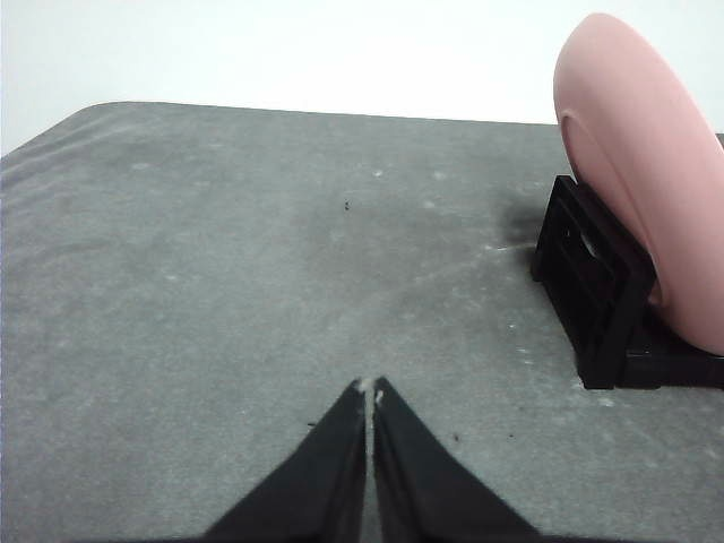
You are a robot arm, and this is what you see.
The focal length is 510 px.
What's the lateral misalignment of the pink plate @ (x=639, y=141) relative to the jaws? (in mm)
Answer:
115 to the right
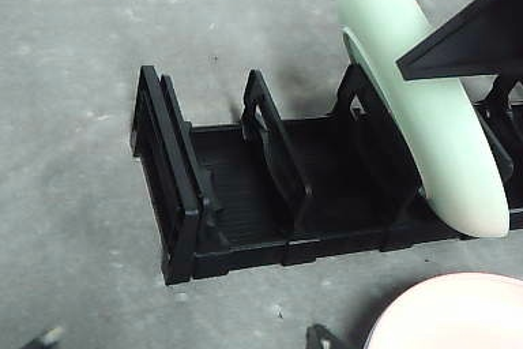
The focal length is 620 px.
What's the lateral misalignment of the round pink plastic plate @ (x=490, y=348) relative to the jaws? (in mm)
Answer:
197 to the right
